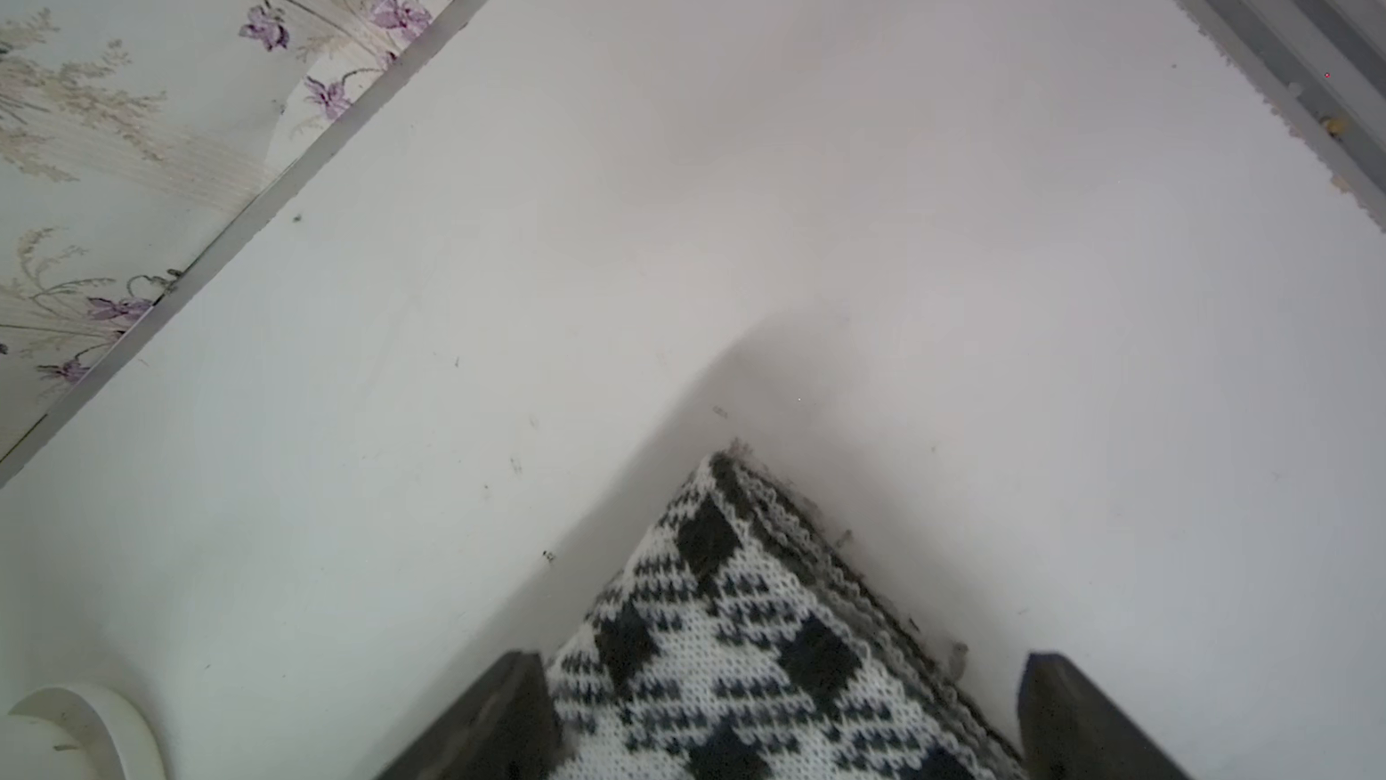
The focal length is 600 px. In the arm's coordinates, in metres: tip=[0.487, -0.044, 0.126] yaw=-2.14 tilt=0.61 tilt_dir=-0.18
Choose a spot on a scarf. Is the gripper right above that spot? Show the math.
Scarf: pixel (742, 740)
Where the gripper would land: (860, 533)
Gap right in the image ≈ -0.028 m
Gap up in the image ≈ -0.045 m
Image right, in the arm's axes = (cos(yaw), sin(yaw)) = (cos(-2.14), sin(-2.14)) = (-0.539, -0.842)
Image up, in the arm's axes = (-sin(yaw), cos(yaw)) = (0.842, -0.539)
Move = gap right · image right + gap up · image up = -0.028 · (-0.539, -0.842) + (-0.045) · (0.842, -0.539) = (-0.023, 0.048) m
Goal = tip + move = (0.487, -0.044) + (-0.023, 0.048) = (0.464, 0.004) m
Length of the move = √((-0.023)² + 0.048²) = 0.053 m
Lined up (within 0.02 m)? 0.053 ≥ 0.02, so no
